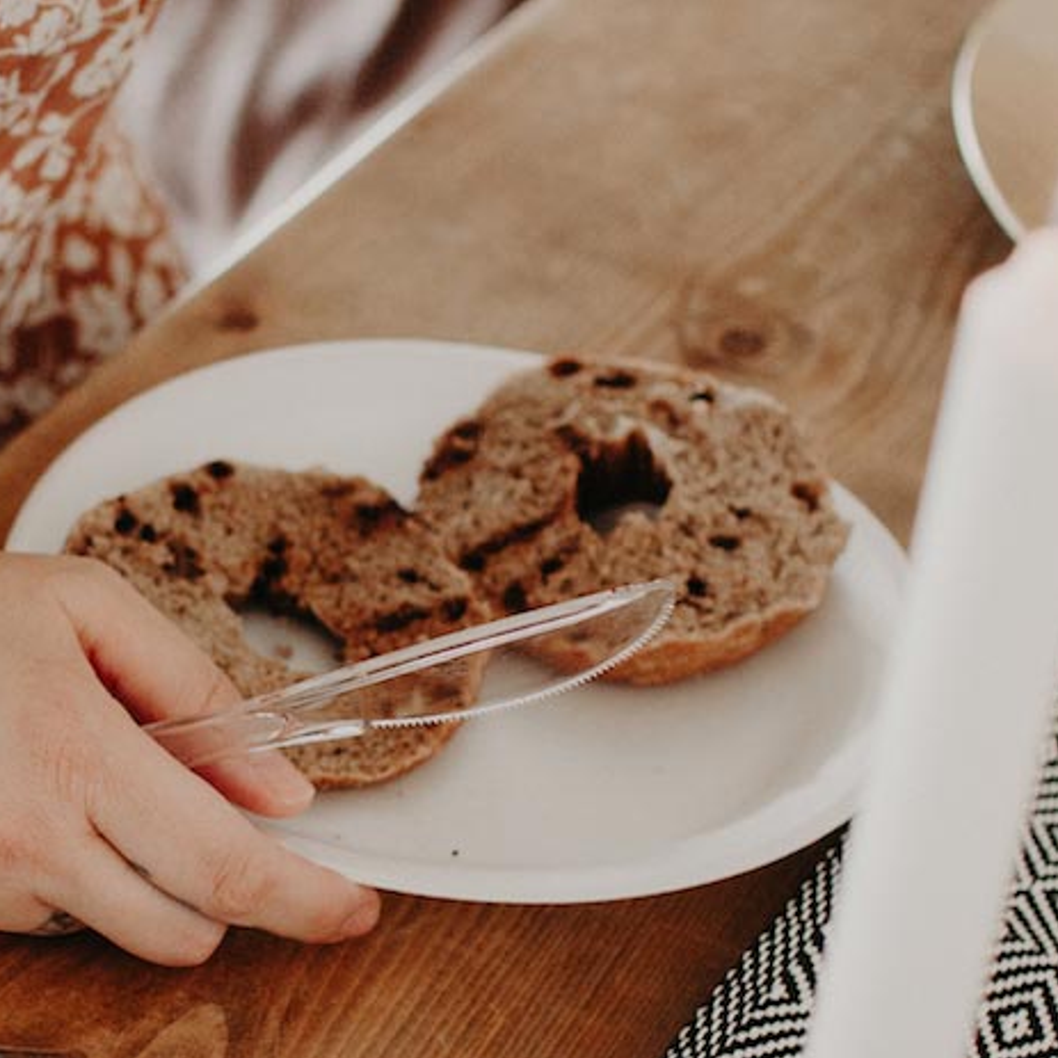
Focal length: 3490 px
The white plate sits 816 mm from the camera.
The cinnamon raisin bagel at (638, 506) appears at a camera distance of 884 mm.
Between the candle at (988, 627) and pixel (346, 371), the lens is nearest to the candle at (988, 627).
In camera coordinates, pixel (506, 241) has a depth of 992 mm.
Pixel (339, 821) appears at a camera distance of 790 mm.
